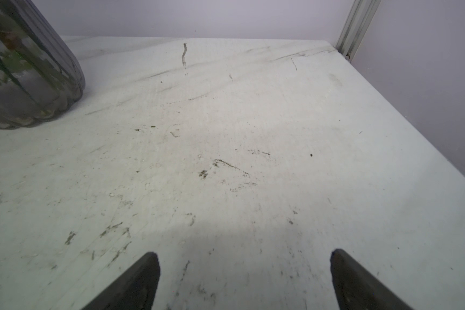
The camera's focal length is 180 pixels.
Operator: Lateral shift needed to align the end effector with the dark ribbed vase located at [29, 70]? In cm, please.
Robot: Roughly 17.5 cm left for the dark ribbed vase located at [29, 70].
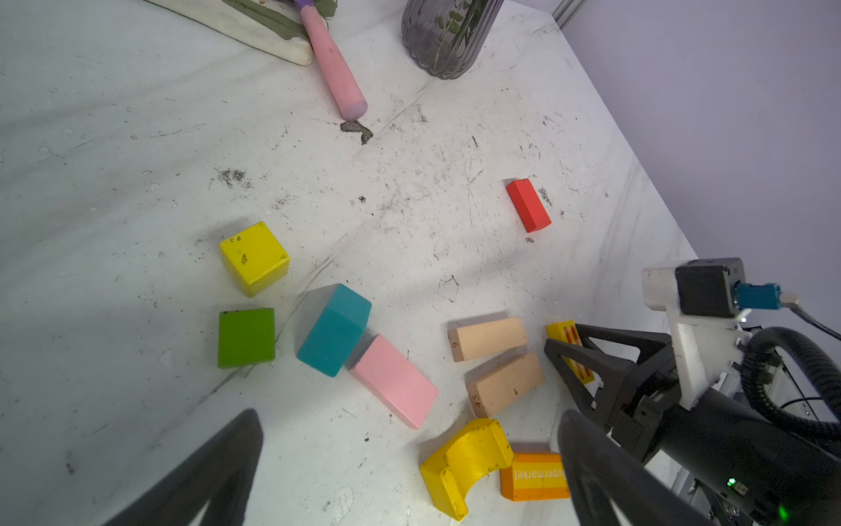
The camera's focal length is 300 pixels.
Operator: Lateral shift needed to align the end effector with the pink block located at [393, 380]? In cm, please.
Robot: Roughly 1.2 cm left for the pink block located at [393, 380].
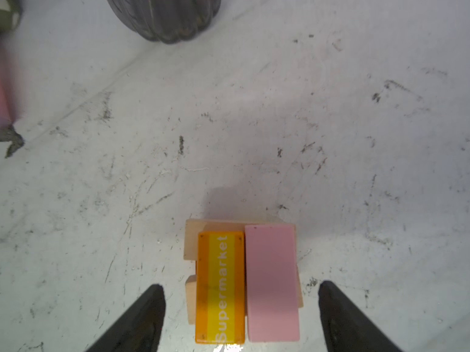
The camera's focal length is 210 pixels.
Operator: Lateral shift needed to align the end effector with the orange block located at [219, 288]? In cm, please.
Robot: Roughly 1.0 cm left for the orange block located at [219, 288].
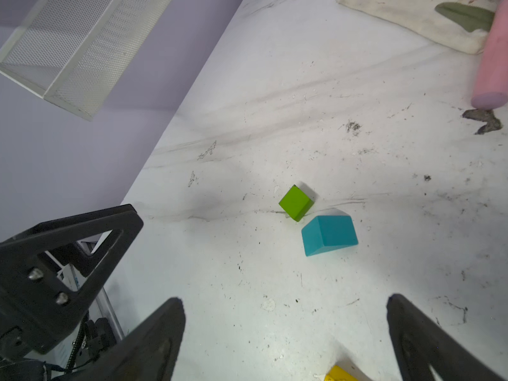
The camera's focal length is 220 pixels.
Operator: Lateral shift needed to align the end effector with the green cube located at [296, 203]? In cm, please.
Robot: Roughly 1.8 cm right for the green cube located at [296, 203].
